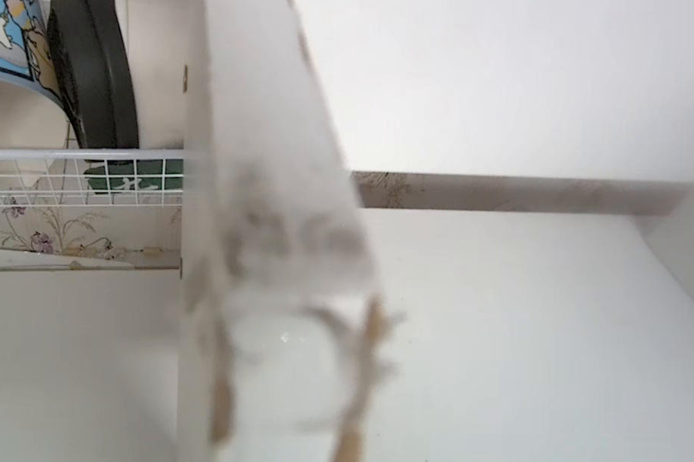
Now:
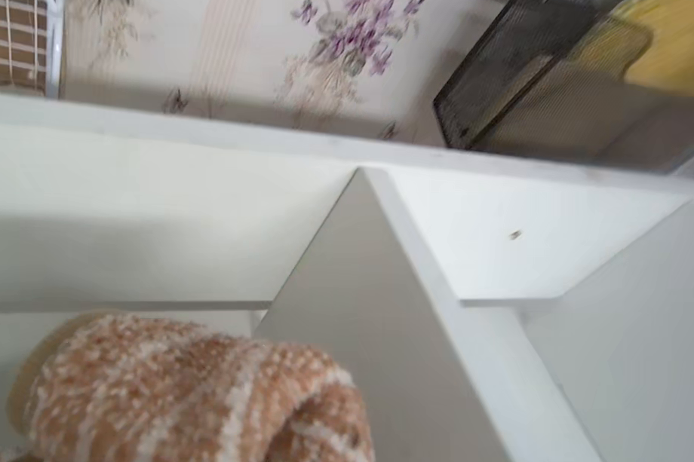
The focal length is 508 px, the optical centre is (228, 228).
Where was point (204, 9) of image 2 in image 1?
out of view
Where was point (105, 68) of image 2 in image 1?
hidden
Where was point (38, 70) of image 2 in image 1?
out of view
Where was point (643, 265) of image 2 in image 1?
out of view
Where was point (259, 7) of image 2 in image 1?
out of view
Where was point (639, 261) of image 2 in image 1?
out of view
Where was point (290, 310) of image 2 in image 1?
out of view
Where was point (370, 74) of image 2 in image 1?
out of view
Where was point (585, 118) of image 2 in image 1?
out of view
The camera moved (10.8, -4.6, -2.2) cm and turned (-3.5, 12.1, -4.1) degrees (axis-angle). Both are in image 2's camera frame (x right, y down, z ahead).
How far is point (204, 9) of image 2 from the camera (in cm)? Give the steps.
In image 1: out of view, so can't triangulate
Depth by eye ≈ 41.0 cm
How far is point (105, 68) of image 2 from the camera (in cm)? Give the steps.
In image 1: hidden, so can't triangulate
Depth by eye ≈ 43.3 cm
